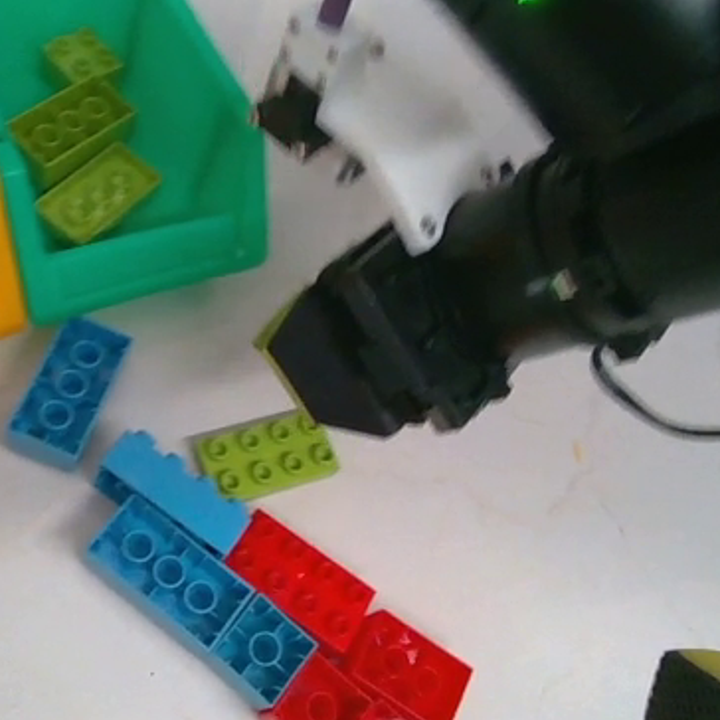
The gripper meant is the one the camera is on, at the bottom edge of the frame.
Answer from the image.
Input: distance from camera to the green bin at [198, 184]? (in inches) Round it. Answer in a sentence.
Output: The depth of the green bin at [198, 184] is 15 inches.
